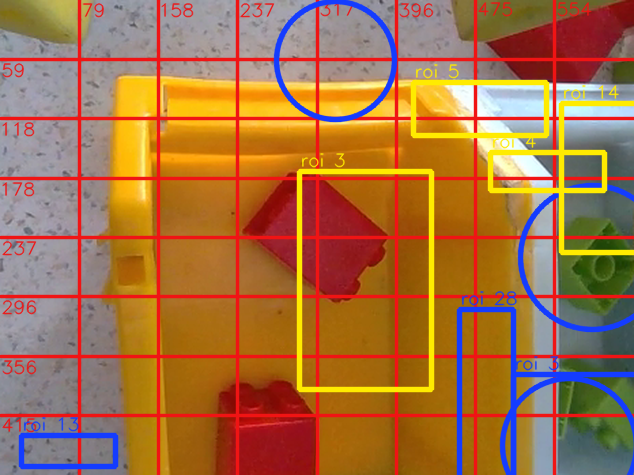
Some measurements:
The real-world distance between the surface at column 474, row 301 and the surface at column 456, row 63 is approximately 117 millimetres.
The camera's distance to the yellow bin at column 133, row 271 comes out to 129 millimetres.
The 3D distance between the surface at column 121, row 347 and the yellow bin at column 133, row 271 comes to 19 millimetres.
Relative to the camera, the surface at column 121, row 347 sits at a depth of 130 millimetres.
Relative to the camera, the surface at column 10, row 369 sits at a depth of 190 millimetres.
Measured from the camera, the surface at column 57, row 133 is 188 millimetres away.
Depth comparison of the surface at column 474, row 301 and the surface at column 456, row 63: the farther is the surface at column 456, row 63.
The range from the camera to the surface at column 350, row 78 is 225 millimetres.
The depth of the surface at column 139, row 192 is 130 millimetres.
